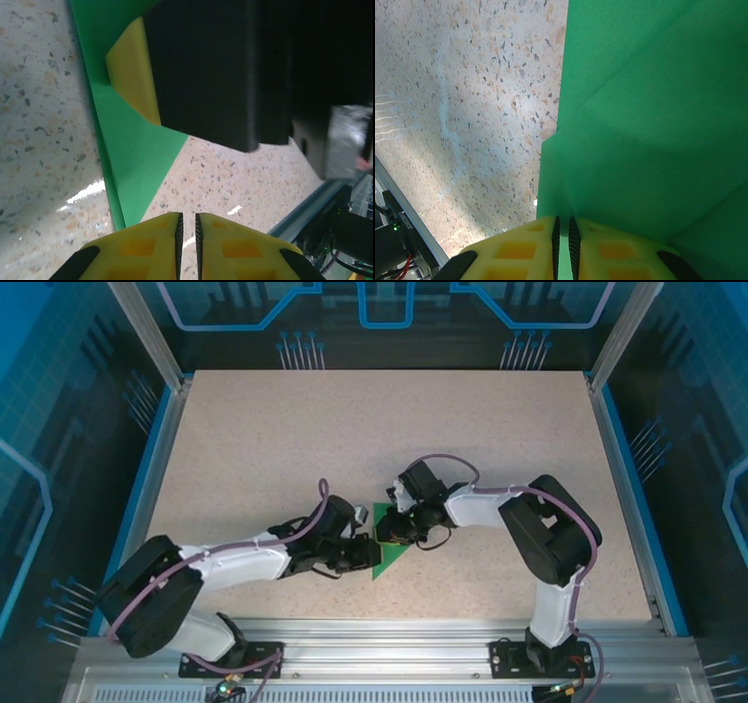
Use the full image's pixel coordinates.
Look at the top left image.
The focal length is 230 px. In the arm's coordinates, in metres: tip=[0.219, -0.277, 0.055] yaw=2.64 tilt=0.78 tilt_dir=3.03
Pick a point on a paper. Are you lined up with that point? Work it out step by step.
Paper: at (137, 157)
Going straight down, the gripper lands at: (134, 188)
Offset right in the image ≈ 0.002 m
Offset up in the image ≈ 0.017 m
Image right, in the arm's axes = (cos(yaw), sin(yaw)) = (cos(2.64), sin(2.64)) = (-0.877, 0.481)
Image up, in the arm's axes = (-sin(yaw), cos(yaw)) = (-0.481, -0.877)
Move = offset right · image right + offset up · image up = 0.002 · (-0.877, 0.481) + 0.017 · (-0.481, -0.877) = (-0.010, -0.014) m
Target = tip + move = (0.219, -0.277) + (-0.010, -0.014) = (0.209, -0.291) m
Length of the move = √((-0.010)² + (-0.014)²) = 0.017 m
Lined up (within 0.02 m)? 0.017 < 0.02, so yes
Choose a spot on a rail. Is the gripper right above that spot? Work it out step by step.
Rail: at (315, 210)
Going straight down, the gripper lands at: (134, 188)
Offset right in the image ≈ 0.288 m
Offset up in the image ≈ -0.117 m
Image right, in the arm's axes = (cos(yaw), sin(yaw)) = (cos(2.64), sin(2.64)) = (-0.877, 0.481)
Image up, in the arm's axes = (-sin(yaw), cos(yaw)) = (-0.481, -0.877)
Move = offset right · image right + offset up · image up = 0.288 · (-0.877, 0.481) + (-0.117) · (-0.481, -0.877) = (-0.196, 0.241) m
Target = tip + move = (0.219, -0.277) + (-0.196, 0.241) = (0.023, -0.036) m
Length of the move = √((-0.196)² + 0.241²) = 0.311 m
Lined up (within 0.02 m)? 0.311 ≥ 0.02, so no
